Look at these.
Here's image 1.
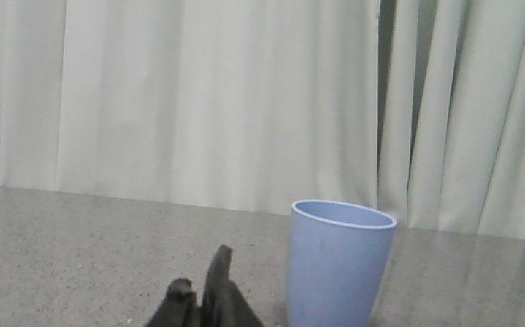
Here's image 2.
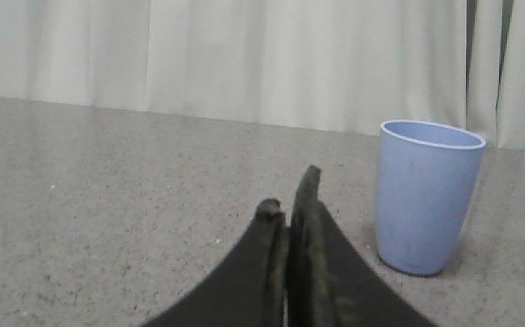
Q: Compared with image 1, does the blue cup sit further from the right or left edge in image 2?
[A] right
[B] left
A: B
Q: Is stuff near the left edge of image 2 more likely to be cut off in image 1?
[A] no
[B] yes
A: B
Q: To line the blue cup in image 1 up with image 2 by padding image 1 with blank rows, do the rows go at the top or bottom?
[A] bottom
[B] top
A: A
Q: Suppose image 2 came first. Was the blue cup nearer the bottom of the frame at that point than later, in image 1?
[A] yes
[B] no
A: B
